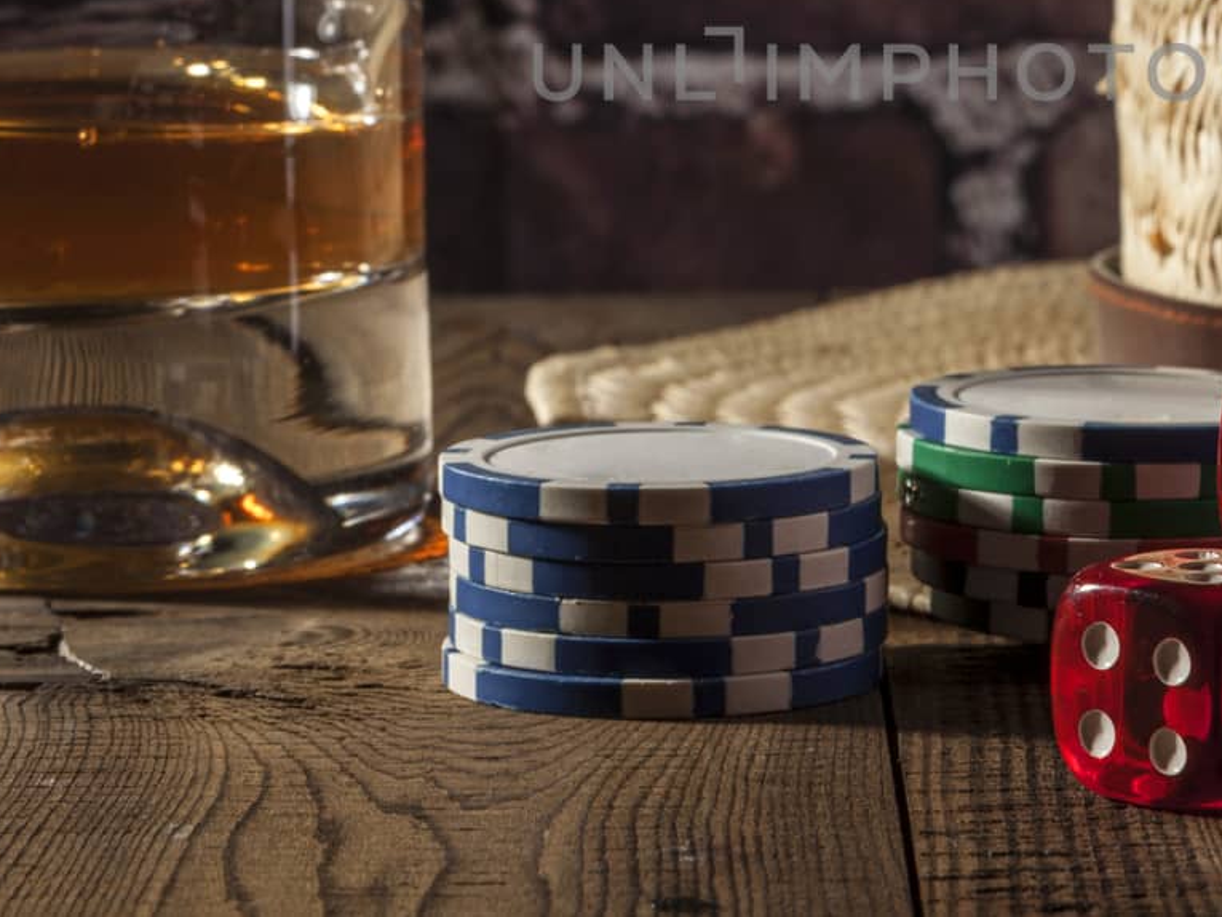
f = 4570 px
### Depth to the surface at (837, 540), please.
Roughly 43.0 centimeters.

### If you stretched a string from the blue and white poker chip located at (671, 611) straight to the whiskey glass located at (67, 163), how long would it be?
Roughly 8.5 centimeters.

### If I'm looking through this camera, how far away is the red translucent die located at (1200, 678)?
Roughly 39.7 centimeters.

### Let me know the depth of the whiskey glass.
Roughly 46.7 centimeters.

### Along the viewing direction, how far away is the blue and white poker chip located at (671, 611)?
Roughly 42.7 centimeters.

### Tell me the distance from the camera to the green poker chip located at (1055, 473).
Roughly 44.3 centimeters.

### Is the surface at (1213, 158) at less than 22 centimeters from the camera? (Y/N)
N.

